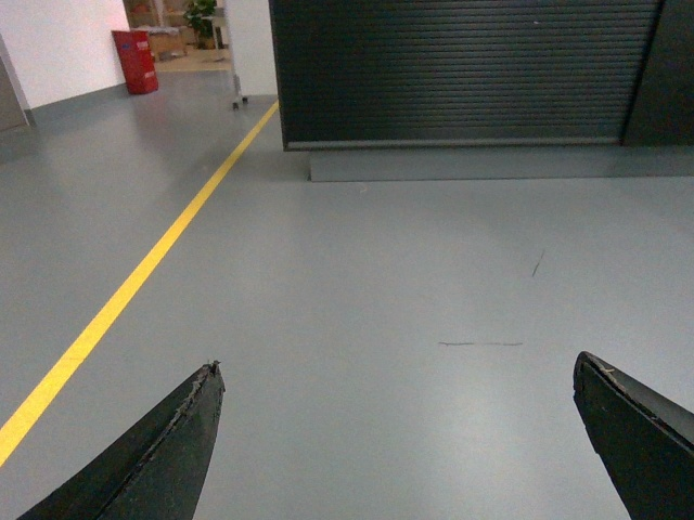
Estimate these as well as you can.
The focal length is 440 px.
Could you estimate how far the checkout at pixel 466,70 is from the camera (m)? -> 1.496 meters
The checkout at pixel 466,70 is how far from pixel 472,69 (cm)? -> 1.9 centimeters
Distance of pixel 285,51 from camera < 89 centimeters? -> No
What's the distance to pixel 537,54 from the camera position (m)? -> 1.477 meters
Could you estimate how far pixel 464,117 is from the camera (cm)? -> 157.0 centimeters
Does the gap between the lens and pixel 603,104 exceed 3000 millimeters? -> No
